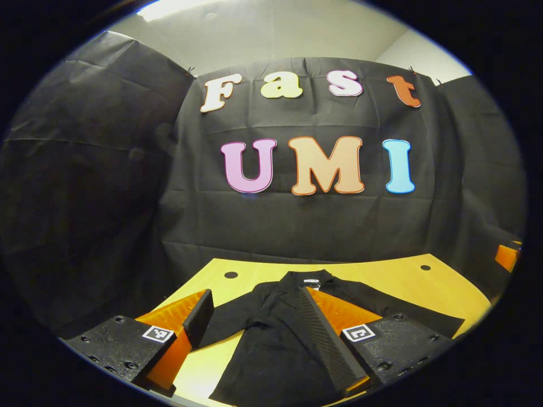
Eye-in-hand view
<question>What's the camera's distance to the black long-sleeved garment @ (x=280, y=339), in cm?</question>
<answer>27.3 cm</answer>
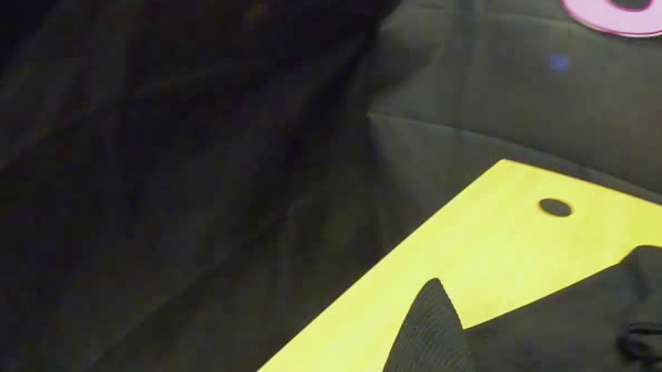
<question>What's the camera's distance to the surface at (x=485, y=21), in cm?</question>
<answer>64.9 cm</answer>
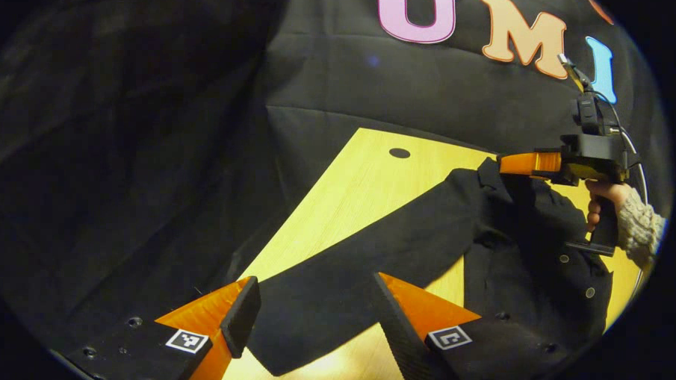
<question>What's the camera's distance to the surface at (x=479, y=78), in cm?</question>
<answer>57.3 cm</answer>
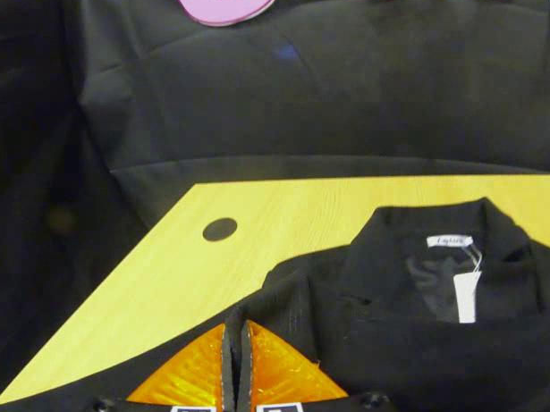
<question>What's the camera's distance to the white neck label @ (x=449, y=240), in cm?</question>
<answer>27.8 cm</answer>
